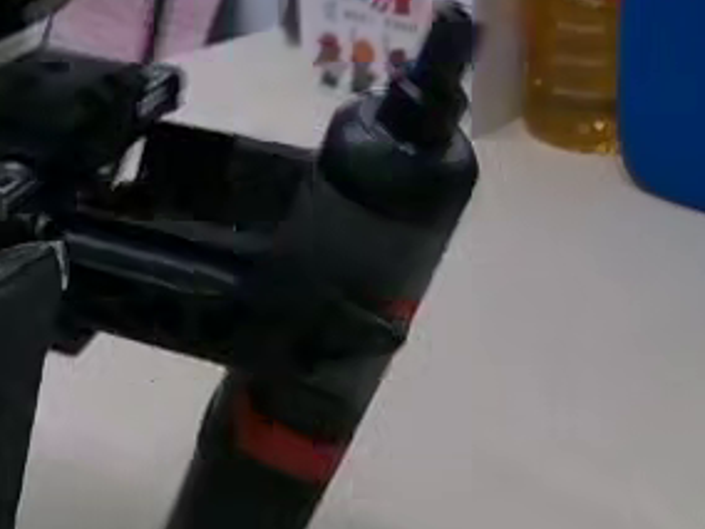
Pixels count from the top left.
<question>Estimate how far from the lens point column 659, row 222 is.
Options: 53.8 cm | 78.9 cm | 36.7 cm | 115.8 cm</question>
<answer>53.8 cm</answer>
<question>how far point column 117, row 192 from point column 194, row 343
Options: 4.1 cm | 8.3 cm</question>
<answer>4.1 cm</answer>
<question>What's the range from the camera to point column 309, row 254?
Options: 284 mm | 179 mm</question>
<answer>179 mm</answer>
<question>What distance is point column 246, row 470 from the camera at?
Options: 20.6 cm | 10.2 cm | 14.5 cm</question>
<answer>20.6 cm</answer>
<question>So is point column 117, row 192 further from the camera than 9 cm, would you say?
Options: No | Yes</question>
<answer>Yes</answer>
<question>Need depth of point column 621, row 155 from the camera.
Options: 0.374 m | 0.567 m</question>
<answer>0.567 m</answer>
